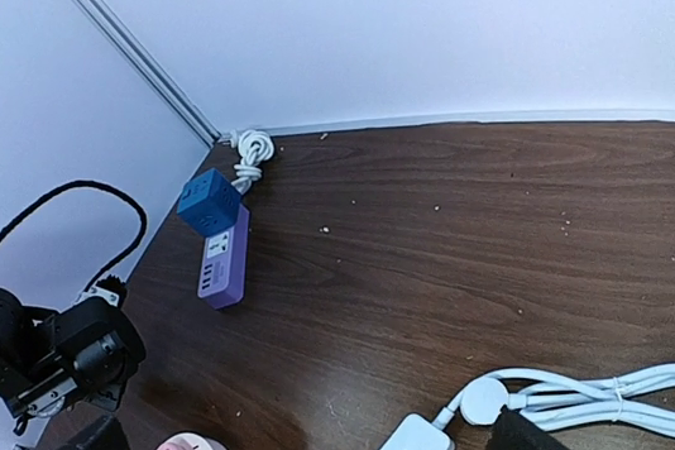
Would a hand coming straight in from the left edge of the frame pass the purple power strip at (221, 286)'s horizontal position before reaching the white power strip at (417, 448)'s? Answer in JSON.
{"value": "yes"}
If you rotated the image a full 360 degrees, which side of the white power strip at (417, 448) would the purple power strip at (221, 286) be on, right or left? Answer in JSON.
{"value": "left"}
Judging sizes from this photo as if everything were the same distance away, would you overestimate or underestimate the size of the white power strip at (417, 448) relative to the purple power strip at (221, 286)? Answer in JSON.
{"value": "overestimate"}
